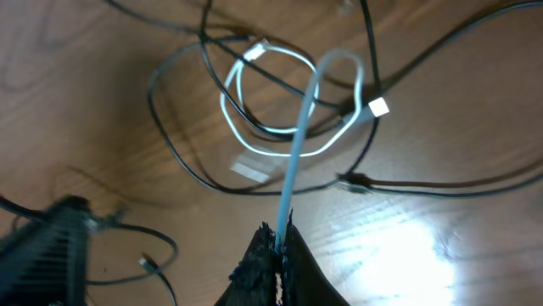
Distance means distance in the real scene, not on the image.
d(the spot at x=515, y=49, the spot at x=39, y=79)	55.8cm
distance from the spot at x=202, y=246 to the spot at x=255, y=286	32.5cm
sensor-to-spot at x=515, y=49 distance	22.1cm
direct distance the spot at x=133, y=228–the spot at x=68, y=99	20.3cm
